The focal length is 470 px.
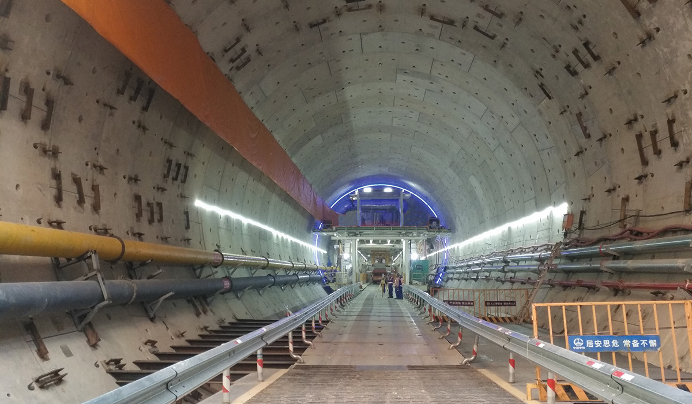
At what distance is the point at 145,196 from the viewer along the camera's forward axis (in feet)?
32.1

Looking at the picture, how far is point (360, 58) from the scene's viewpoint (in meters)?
14.0

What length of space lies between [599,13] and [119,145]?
896cm

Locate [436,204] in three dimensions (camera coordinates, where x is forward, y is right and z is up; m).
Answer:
(32.28, 6.26, -0.14)

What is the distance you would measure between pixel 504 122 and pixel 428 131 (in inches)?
225

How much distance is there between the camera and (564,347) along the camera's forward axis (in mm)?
8570

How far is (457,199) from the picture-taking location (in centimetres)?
2539

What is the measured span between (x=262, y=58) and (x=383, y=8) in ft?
10.6

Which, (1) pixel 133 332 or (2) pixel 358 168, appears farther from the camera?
(2) pixel 358 168

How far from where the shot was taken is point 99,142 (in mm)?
8109

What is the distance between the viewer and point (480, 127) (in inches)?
631

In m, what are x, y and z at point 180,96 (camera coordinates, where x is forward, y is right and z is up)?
(8.02, -2.83, 1.80)

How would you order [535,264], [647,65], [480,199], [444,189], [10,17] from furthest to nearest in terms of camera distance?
[444,189] → [480,199] → [535,264] → [647,65] → [10,17]

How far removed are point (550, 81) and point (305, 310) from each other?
7.71 m

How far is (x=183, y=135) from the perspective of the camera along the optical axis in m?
10.8

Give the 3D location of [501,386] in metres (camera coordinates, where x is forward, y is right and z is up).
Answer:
(5.66, 1.88, -2.23)

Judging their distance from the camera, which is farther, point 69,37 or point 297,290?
point 297,290

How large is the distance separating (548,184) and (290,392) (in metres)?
11.3

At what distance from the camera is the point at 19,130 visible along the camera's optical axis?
20.7ft

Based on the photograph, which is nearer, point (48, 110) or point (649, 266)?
point (48, 110)

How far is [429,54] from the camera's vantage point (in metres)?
13.5

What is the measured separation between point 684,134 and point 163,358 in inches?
383

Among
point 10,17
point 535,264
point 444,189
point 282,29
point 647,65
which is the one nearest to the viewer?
point 10,17
